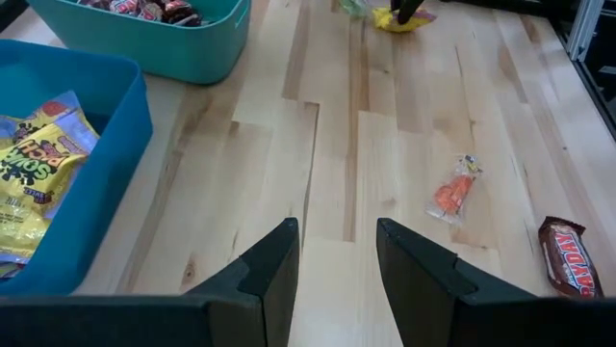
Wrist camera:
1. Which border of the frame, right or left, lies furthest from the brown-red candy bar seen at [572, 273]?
left
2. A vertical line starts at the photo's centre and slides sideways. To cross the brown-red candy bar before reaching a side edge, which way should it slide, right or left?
right
